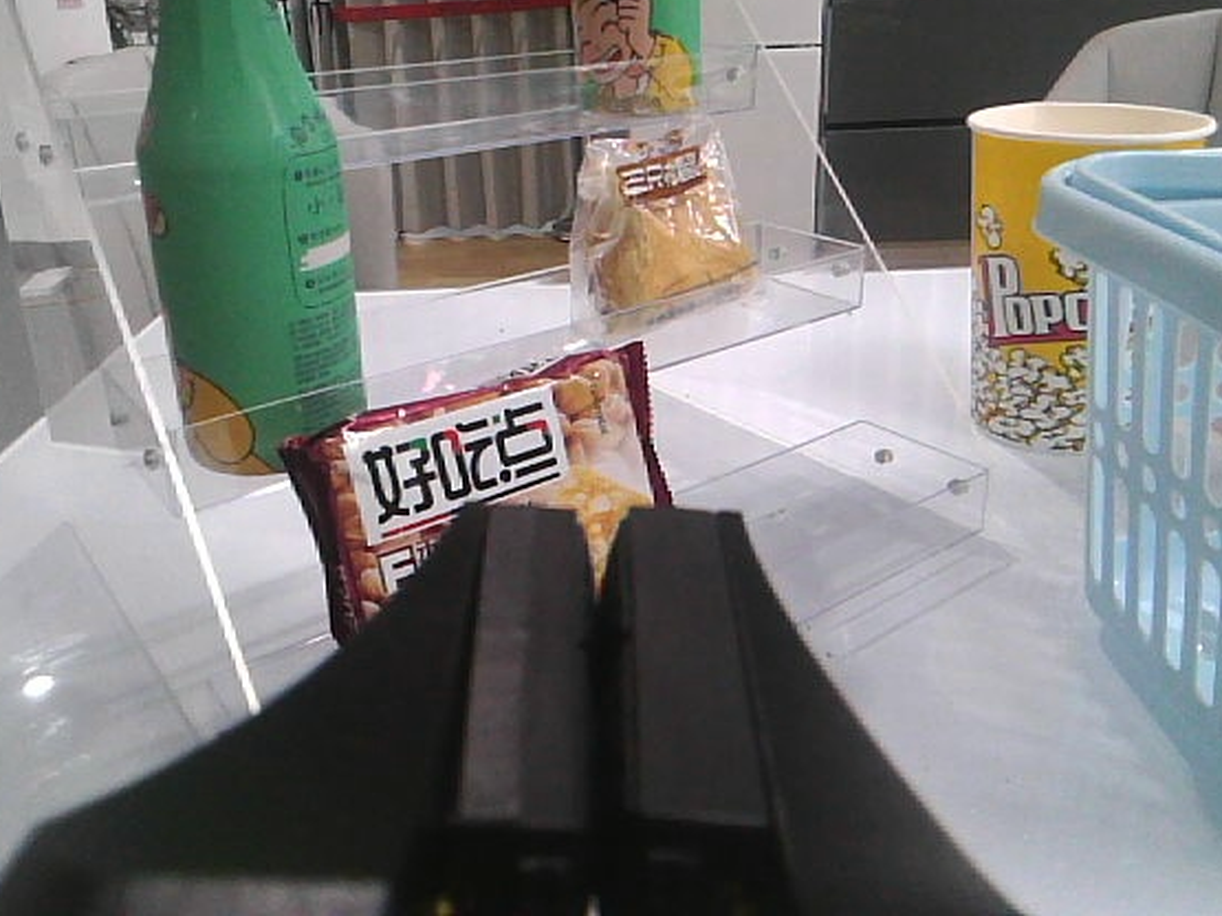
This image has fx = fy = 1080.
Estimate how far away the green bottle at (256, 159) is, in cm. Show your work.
Actual size: about 6.5 cm
Opposite edges: (136, 176), (339, 149)
Size in the image = sqrt((339 - 136)^2 + (176 - 149)^2) = 205 px
Depth = focal length * actual size / size in the image = 1080 * 6.5 / 205 = 34.2 cm
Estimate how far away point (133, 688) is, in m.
0.434
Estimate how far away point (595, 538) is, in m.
0.398
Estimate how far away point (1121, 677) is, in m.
0.418
